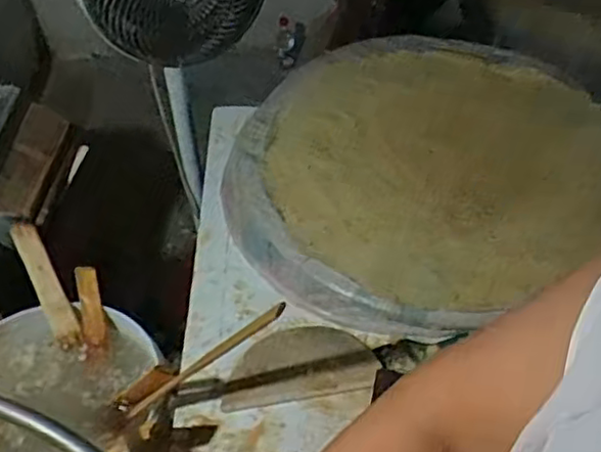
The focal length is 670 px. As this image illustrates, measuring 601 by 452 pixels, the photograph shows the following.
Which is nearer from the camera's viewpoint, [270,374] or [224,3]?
[270,374]

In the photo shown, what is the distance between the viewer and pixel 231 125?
123.8cm

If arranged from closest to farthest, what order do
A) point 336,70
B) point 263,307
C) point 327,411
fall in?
point 327,411 < point 263,307 < point 336,70

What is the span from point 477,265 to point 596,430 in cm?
66.5

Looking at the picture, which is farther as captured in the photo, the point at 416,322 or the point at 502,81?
the point at 502,81

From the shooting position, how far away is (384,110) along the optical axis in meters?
1.155

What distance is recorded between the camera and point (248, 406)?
2.793 ft

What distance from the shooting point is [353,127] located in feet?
3.704

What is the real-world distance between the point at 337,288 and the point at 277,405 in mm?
184

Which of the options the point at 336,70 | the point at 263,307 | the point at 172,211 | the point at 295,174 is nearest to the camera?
the point at 263,307

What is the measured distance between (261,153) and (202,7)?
24.9 cm

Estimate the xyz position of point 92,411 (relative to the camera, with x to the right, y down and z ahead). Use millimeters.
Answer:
(-268, 240, 891)

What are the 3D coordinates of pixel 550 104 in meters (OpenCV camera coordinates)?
(0.437, -0.212, 1.147)

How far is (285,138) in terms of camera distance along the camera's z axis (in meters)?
1.117

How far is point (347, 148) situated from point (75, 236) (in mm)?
998

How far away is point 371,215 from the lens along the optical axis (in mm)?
1023

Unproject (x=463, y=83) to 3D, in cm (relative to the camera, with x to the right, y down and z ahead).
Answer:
(29.6, -25.9, 119.8)

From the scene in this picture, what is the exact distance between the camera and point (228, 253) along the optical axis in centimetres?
101.7

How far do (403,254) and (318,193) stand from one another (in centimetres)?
18.3

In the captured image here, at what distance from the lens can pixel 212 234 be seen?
3.376 feet

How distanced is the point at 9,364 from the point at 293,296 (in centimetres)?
39.9

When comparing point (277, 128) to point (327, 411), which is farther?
point (277, 128)

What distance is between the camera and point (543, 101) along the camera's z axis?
115.1cm
